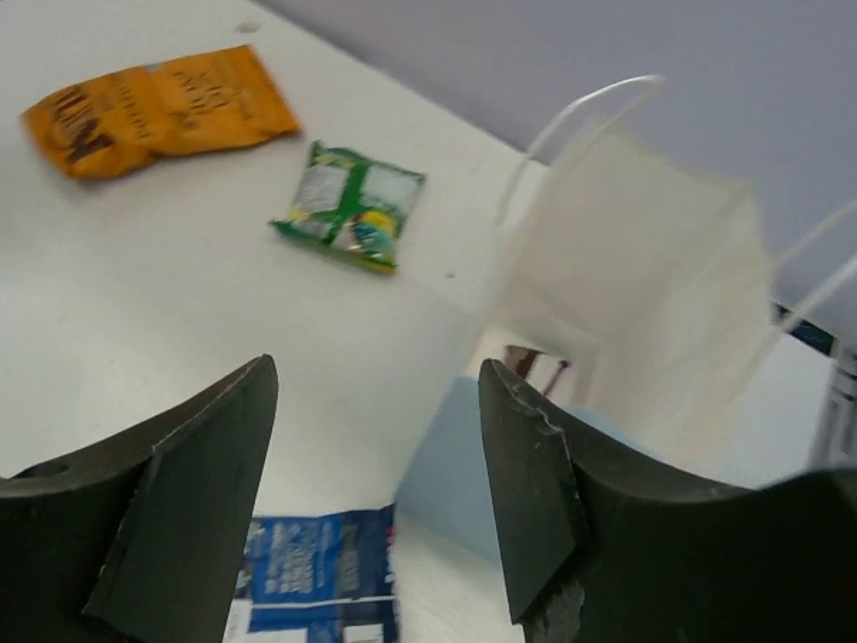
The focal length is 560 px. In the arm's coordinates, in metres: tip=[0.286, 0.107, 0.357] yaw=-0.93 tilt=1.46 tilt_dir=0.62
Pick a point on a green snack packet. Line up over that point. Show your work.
Green snack packet: at (354, 200)
Going straight down, the gripper lands at: (342, 560)
Error right in the image ≈ -0.008 m (measured parallel to the ground, though from here the point appears right of the landing spot)
Error up in the image ≈ 0.340 m
Image right, in the arm's axes = (cos(yaw), sin(yaw)) = (cos(-0.93), sin(-0.93)) = (0.598, -0.802)
Image up, in the arm's axes = (-sin(yaw), cos(yaw)) = (0.802, 0.598)
Move = error right × image right + error up × image up = -0.008 × (0.598, -0.802) + 0.340 × (0.802, 0.598) = (0.268, 0.210) m
New position = tip + move = (0.286, 0.107) + (0.268, 0.210) = (0.554, 0.317) m
Distance to move = √(0.268² + 0.210²) = 0.340 m
Lined up before the move (within 0.02 m)? 0.340 ≥ 0.02, so no
